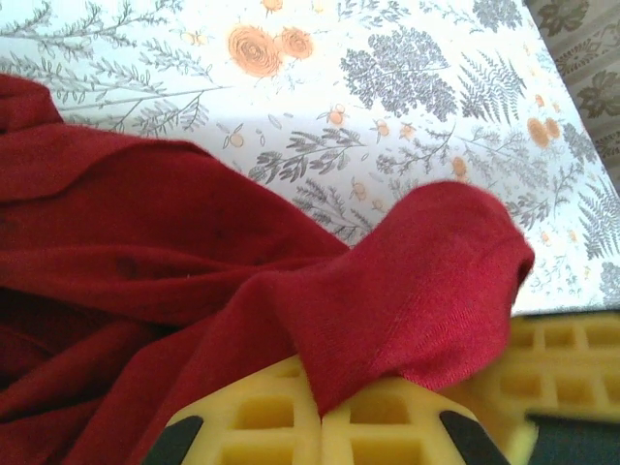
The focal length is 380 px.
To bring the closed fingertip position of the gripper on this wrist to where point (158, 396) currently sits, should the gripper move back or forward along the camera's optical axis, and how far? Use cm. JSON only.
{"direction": "forward", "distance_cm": 3.8}

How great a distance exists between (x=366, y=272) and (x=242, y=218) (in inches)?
4.22

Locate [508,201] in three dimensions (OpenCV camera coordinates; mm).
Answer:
(200, -33, 386)

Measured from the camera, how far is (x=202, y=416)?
64mm

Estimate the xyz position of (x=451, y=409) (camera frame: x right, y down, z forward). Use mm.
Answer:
(24, 30, 64)

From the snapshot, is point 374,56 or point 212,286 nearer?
point 212,286

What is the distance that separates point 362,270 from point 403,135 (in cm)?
26.6

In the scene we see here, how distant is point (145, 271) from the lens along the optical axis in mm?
160

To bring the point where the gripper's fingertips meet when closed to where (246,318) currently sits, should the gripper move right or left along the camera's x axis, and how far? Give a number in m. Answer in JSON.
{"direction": "left", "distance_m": 0.022}

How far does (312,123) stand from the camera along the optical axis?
0.935 ft

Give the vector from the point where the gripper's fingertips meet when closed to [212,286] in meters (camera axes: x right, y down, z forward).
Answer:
(-0.044, -0.012, 0.066)

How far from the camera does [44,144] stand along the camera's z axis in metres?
0.159

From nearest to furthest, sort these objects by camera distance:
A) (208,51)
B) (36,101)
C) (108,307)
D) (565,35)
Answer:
(108,307), (36,101), (208,51), (565,35)

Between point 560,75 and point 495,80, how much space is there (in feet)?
0.766

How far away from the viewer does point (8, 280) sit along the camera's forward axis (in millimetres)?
138

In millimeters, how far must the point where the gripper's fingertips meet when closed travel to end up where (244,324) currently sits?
30

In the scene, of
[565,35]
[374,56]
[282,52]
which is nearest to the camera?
[282,52]

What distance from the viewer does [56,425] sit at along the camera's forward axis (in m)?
0.138

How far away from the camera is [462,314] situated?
0.264ft

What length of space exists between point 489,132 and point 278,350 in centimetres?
38.4

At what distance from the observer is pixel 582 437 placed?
0.086 metres

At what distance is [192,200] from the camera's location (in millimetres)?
177

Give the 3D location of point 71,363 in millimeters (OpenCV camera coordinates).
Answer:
(-94, 51, 145)

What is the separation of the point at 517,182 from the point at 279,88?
281 millimetres

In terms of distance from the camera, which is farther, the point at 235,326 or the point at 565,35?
the point at 565,35

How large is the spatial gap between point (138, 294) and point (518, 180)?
397 millimetres

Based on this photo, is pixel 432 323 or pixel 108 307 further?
pixel 108 307
